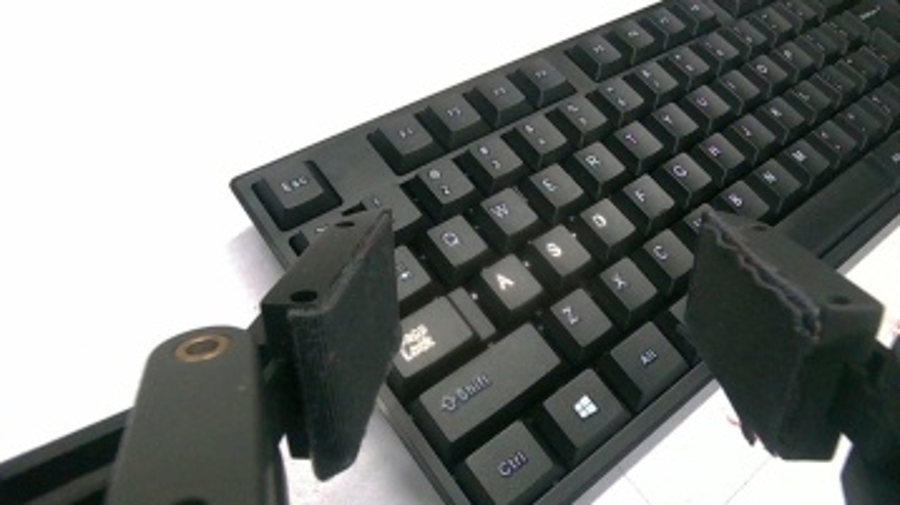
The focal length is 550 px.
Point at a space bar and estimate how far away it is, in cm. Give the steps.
Pixel: (853, 194)
Edge pixels: (823, 190), (853, 228)
Span in pixels = sqrt((853 - 823)^2 + (228 - 190)^2) = 48 px
Actual span ≈ 1.6 cm
Depth = focal length * actual span / span in pixels = 550 * 1.6 / 48 = 18.3 cm
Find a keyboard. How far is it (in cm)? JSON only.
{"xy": [788, 111], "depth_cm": 20.4}
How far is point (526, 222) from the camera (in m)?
0.16
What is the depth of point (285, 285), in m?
0.08
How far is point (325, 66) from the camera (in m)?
0.21
